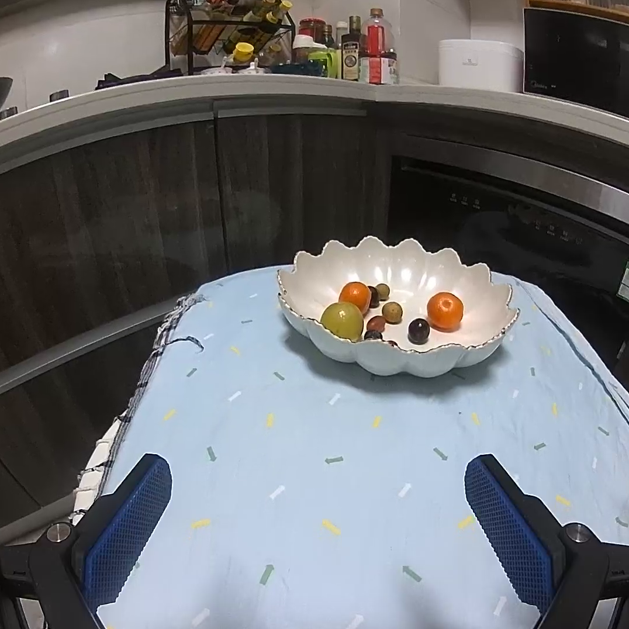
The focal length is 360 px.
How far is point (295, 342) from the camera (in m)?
0.42
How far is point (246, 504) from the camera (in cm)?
24.8
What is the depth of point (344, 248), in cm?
50.4
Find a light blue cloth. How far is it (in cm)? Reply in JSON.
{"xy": [317, 475], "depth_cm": 27.2}
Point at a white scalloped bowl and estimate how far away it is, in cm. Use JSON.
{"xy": [414, 272], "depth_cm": 50.1}
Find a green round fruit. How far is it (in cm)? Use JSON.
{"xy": [343, 320], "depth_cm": 37.9}
